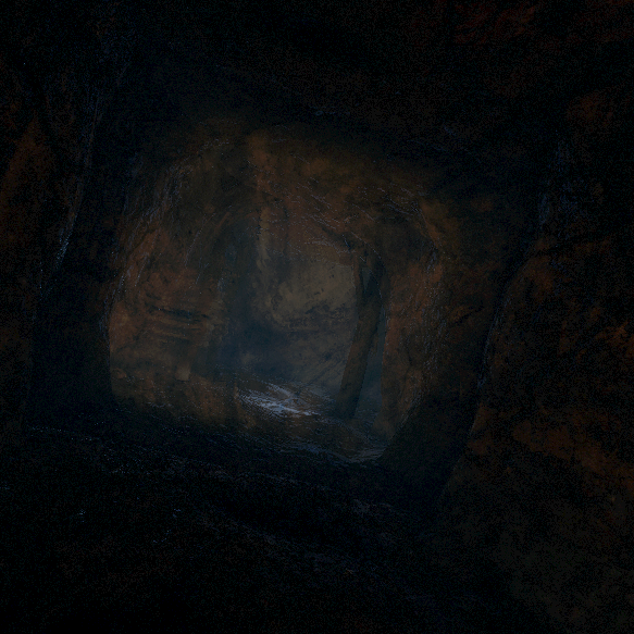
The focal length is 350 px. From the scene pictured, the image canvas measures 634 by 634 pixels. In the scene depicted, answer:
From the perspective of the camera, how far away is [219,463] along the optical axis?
4.26m

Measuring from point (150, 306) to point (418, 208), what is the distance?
5.68 m

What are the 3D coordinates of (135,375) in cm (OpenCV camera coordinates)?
(-372, 120, 730)

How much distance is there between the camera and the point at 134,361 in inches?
310

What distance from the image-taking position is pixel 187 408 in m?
6.00

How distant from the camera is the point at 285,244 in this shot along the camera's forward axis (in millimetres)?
11475

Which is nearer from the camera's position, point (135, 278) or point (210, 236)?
point (135, 278)

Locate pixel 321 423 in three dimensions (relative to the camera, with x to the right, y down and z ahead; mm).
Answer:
(99, 2110, 6975)

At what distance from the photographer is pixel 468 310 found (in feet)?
16.0

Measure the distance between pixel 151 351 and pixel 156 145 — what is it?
17.2 ft

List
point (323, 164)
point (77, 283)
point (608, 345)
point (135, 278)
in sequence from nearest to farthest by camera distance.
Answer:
point (608, 345)
point (77, 283)
point (323, 164)
point (135, 278)

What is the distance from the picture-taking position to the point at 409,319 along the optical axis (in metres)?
6.98

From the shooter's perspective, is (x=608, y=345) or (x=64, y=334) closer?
(x=608, y=345)

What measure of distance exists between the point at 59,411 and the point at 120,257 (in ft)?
7.03

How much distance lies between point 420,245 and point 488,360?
3650mm

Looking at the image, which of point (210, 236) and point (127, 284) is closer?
point (127, 284)

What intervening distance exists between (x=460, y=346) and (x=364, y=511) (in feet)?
8.11

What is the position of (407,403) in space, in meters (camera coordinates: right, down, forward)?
(1.72, 1.64, 6.58)

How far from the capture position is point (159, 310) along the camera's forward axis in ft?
25.1

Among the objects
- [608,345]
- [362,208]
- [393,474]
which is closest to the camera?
[608,345]

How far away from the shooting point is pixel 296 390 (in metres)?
10.5

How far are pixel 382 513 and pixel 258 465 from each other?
159cm

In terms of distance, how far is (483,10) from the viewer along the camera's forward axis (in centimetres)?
263
